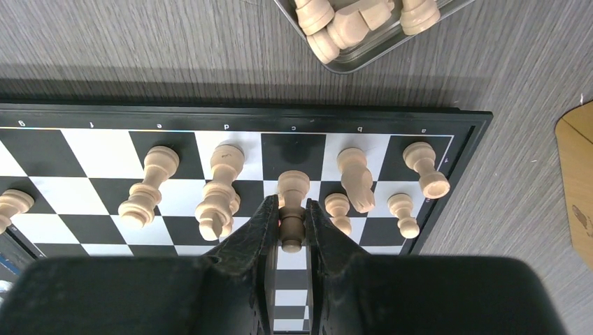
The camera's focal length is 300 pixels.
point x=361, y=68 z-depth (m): 0.161
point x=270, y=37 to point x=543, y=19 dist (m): 0.134
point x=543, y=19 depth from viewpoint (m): 0.146
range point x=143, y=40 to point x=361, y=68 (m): 0.112
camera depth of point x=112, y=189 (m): 0.189
